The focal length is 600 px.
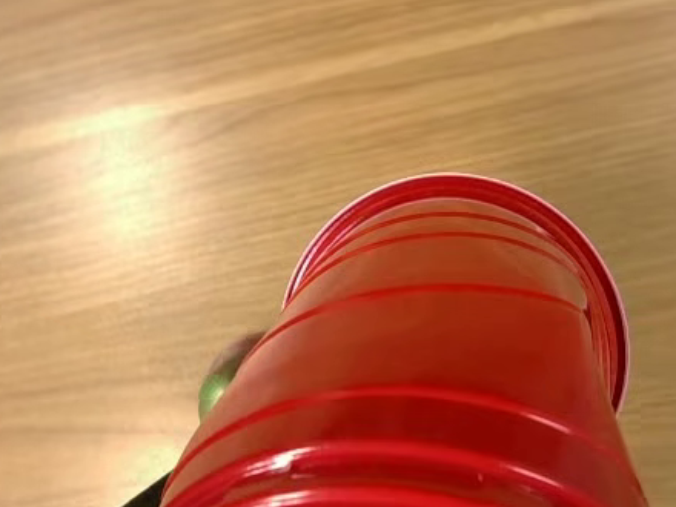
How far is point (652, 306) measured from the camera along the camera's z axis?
269 mm

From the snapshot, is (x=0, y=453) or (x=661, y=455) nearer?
(x=661, y=455)

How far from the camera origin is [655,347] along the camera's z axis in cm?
26.6

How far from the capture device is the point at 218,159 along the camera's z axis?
0.32 meters

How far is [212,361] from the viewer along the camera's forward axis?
1.004 ft

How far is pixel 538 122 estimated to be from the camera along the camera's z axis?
0.961 ft

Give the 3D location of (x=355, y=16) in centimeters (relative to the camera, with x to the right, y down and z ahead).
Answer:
(1.0, -12.5, 32.0)

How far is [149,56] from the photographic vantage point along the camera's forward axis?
0.34 metres

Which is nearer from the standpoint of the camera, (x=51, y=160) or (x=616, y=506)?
(x=616, y=506)

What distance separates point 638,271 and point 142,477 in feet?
0.87

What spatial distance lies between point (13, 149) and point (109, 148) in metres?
0.06

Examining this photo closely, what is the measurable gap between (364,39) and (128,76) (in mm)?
132

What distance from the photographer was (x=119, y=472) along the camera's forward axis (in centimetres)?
30.6

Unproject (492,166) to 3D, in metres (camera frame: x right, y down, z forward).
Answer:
(0.077, -0.043, 0.294)

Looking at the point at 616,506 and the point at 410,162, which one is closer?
the point at 616,506

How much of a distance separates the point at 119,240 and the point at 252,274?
0.251 feet

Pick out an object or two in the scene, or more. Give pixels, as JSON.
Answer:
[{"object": "ball", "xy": [222, 375]}]

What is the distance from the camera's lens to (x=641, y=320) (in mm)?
269
